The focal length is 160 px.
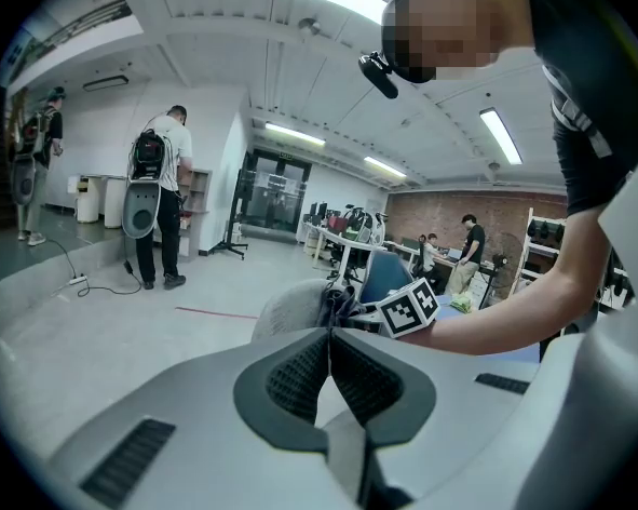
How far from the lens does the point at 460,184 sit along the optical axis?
3.19 m

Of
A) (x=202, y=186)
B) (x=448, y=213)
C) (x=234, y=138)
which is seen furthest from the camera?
(x=448, y=213)

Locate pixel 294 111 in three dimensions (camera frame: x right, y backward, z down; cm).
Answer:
(-54.6, -266.2, -291.1)

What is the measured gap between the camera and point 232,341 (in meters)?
1.07

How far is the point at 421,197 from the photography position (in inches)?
171.86

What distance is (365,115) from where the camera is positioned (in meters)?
2.33

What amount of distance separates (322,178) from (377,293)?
4682 mm

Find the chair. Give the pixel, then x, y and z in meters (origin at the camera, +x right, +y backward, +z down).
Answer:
[290,307], at (-0.053, -0.299, 0.098)

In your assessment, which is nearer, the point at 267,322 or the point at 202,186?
the point at 267,322

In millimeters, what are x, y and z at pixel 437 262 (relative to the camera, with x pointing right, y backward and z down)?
(2771, -3289, 185)

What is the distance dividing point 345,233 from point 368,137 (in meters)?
2.67

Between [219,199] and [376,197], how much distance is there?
469.3cm

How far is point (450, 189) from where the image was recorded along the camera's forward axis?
11.144 feet

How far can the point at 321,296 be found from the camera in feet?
1.16

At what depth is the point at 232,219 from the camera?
9.174ft

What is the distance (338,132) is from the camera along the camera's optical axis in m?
3.17

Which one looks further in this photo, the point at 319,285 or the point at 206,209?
the point at 206,209

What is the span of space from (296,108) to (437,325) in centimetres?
384.4

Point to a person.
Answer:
(162,185)
